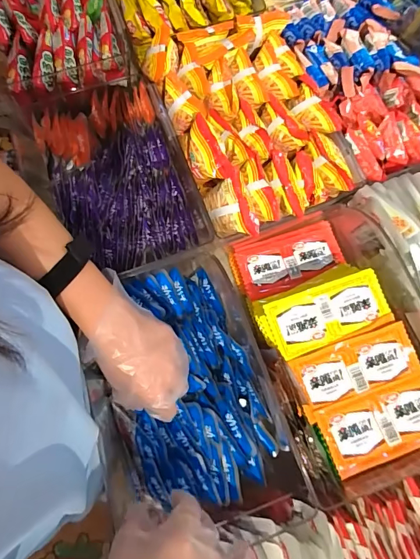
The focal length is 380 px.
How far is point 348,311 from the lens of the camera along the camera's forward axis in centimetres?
48.6

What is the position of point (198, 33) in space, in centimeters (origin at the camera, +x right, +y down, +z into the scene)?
(-1.5, -33.1, 46.3)

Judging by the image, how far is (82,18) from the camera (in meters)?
0.480

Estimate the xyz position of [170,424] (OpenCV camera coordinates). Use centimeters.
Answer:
(-5.0, 16.6, 48.5)

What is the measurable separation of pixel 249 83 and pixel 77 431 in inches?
16.60

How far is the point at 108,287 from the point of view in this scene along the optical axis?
36.8 centimetres

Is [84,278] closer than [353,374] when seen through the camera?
Yes

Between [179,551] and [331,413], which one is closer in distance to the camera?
[179,551]

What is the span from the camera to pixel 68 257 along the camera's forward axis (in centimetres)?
33.5

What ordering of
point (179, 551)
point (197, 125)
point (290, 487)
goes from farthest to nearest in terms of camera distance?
1. point (290, 487)
2. point (197, 125)
3. point (179, 551)

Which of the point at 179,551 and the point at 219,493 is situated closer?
the point at 179,551

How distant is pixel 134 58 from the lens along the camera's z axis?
0.503 meters

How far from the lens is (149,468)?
0.467m

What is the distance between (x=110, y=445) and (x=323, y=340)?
0.985ft

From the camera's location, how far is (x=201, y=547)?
35.1 centimetres

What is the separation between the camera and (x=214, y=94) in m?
0.448

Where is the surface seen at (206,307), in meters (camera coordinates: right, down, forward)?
(-0.007, 0.030, 0.487)

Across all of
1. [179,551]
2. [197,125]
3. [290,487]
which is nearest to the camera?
[179,551]

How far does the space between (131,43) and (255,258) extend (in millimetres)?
352

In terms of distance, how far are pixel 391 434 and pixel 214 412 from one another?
0.622ft

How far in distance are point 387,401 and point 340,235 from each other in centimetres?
21.7

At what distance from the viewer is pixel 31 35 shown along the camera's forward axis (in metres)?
0.480

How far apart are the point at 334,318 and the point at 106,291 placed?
271mm
